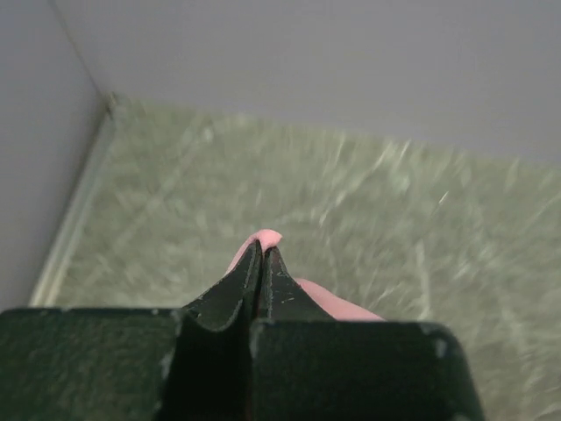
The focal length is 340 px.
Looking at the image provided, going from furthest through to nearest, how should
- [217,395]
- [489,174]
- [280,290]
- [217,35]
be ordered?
[489,174]
[217,35]
[280,290]
[217,395]

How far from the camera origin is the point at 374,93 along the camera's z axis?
0.473 m

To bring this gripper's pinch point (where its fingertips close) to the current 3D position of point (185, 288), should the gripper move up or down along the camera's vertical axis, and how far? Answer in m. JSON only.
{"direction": "down", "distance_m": 0.078}

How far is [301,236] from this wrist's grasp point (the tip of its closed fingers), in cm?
32.8

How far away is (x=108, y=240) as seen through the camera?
0.454 metres

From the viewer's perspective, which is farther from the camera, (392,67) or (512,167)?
(512,167)

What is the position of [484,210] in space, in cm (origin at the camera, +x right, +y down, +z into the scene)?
(30.8, -0.4, 51.2)

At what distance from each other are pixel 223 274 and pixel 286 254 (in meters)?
0.087

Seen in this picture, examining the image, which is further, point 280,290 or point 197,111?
point 197,111

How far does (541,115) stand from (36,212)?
68.9cm

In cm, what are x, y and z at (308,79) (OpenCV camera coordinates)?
(3.9, -18.2, 46.8)

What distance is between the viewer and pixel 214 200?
48.7cm

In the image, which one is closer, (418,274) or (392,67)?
(392,67)

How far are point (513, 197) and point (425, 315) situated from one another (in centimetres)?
24.4

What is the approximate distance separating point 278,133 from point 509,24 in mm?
313

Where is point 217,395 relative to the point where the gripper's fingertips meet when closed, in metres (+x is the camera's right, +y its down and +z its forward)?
(-0.005, 0.013, -0.091)

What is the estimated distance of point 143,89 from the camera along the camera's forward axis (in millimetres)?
532

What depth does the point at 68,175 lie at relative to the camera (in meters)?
0.502

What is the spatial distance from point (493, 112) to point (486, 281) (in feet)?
0.765

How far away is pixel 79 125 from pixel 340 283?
0.447 m

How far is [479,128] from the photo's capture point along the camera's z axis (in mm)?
502

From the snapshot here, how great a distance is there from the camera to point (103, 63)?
1.626 ft

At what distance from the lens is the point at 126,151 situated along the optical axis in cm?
50.8

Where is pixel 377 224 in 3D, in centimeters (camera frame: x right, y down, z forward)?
(14.0, 1.6, 49.0)

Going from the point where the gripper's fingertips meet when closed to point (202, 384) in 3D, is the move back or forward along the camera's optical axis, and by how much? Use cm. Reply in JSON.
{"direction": "back", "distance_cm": 10.1}

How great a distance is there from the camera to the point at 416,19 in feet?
1.210

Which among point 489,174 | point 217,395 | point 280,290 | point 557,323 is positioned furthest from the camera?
point 489,174
